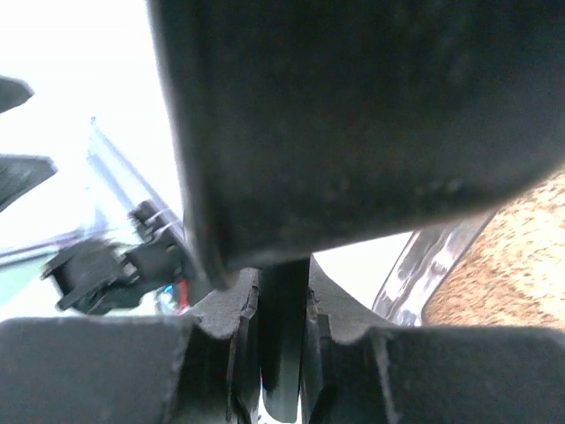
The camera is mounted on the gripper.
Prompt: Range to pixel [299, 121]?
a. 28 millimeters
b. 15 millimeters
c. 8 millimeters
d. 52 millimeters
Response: d

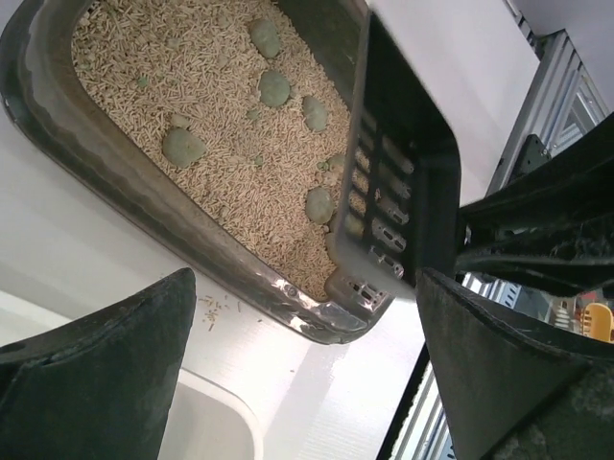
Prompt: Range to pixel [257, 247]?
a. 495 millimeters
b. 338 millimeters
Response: b

